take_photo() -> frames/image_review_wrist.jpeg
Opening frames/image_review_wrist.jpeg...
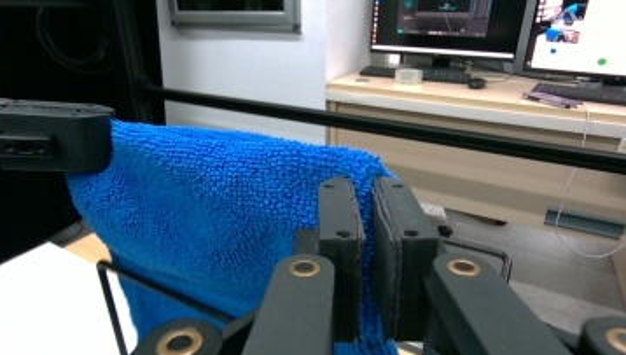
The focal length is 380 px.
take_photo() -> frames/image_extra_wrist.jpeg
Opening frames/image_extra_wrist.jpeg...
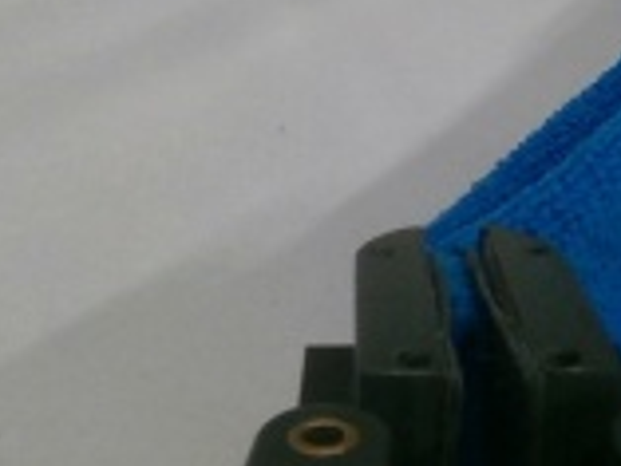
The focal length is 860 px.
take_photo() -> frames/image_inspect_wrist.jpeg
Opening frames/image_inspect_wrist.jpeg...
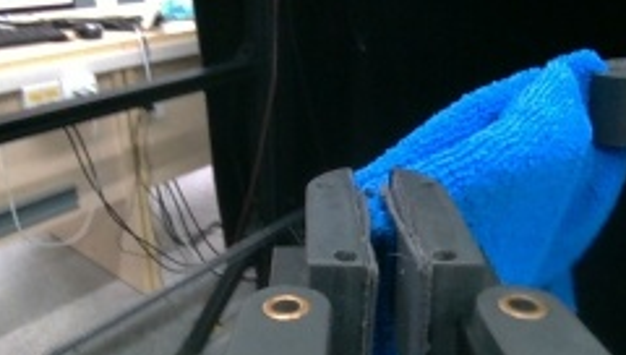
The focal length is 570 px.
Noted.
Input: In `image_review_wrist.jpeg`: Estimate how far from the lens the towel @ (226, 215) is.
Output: 0.4 feet
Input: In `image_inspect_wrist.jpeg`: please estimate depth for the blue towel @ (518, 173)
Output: 0.4 feet
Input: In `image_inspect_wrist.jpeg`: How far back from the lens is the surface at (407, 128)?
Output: 4.5 feet
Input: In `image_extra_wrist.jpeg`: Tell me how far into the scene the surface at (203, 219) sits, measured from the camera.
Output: 0.4 feet
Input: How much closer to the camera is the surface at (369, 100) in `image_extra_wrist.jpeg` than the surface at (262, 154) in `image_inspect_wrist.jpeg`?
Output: 4.0 feet
